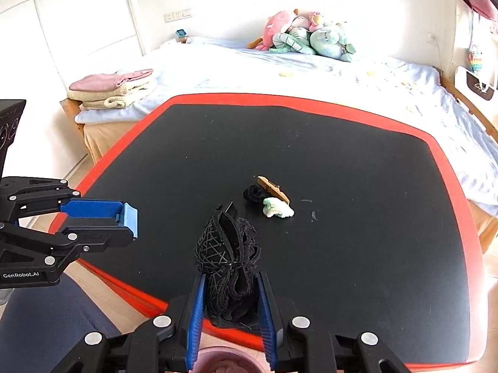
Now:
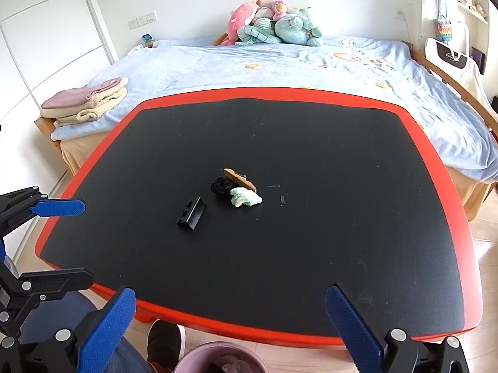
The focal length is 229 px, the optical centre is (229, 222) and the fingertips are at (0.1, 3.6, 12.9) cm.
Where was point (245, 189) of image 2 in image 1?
[278, 199]
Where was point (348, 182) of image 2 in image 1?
[377, 205]
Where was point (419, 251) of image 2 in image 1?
[435, 281]
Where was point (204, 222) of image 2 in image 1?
[234, 228]
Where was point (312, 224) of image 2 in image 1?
[341, 244]
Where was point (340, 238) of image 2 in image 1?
[365, 261]
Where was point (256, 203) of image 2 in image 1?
[288, 215]
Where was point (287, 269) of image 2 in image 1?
[313, 287]
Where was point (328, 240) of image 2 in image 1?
[355, 262]
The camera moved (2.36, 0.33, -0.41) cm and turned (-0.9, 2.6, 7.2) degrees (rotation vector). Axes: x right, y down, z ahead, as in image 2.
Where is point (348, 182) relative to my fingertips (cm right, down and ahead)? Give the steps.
Match in image 1: (377, 205)
Lens distortion: too large to triangulate
Depth by eye: about 27.6 cm
Right of the camera: about 16.1 cm
Down from the camera: about -5.5 cm
From the fingertips = (right, down, depth) - fingertips = (16.1, -5.5, 27.6) - (0.1, 3.6, 12.9) = (16.0, -9.1, 14.7) cm
Between the fingers? no
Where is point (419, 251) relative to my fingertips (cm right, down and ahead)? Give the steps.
Match in image 1: (435, 281)
Lens distortion: too large to triangulate
Depth by eye: about 19.9 cm
Right of the camera: about 22.4 cm
Down from the camera: about 3.4 cm
From the fingertips = (right, down, depth) - fingertips = (22.4, 3.4, 19.9) - (0.1, 3.6, 12.9) = (22.3, -0.2, 7.0) cm
Between the fingers? no
